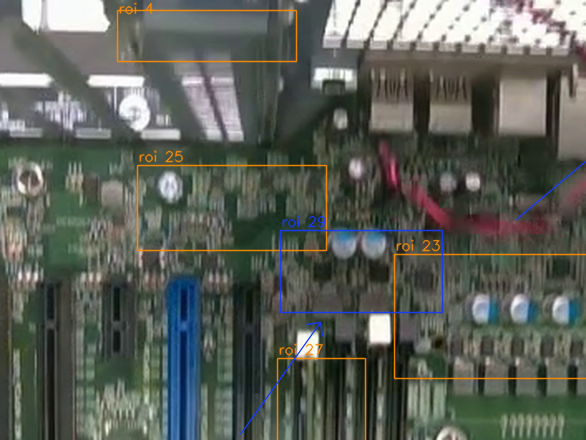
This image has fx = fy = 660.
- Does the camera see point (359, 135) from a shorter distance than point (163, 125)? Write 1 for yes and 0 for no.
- 0
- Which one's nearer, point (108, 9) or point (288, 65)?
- Pretty sure it's point (108, 9).
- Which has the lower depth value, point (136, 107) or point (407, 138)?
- Point (136, 107), by the look of it.
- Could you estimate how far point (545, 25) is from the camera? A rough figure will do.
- It's about 164 mm away.
